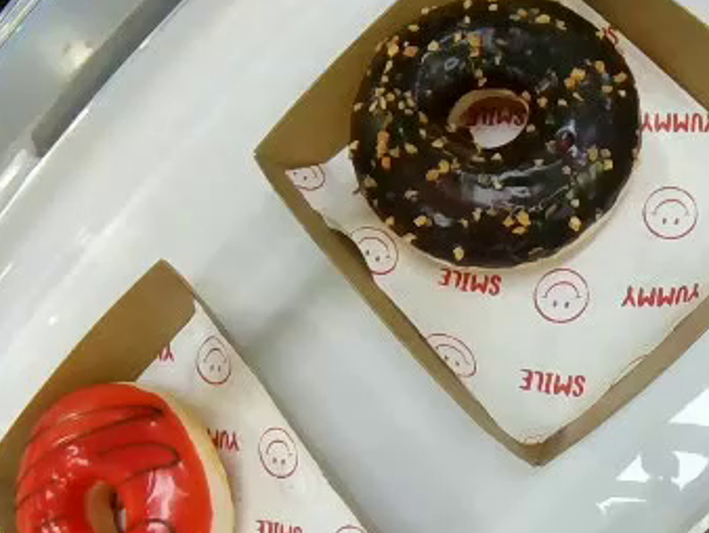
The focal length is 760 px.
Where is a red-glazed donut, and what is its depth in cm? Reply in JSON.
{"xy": [118, 443], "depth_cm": 24.5}
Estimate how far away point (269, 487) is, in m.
0.26
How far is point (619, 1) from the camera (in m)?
0.23
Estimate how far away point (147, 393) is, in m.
0.25
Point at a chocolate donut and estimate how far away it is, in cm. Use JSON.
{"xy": [506, 204], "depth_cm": 21.8}
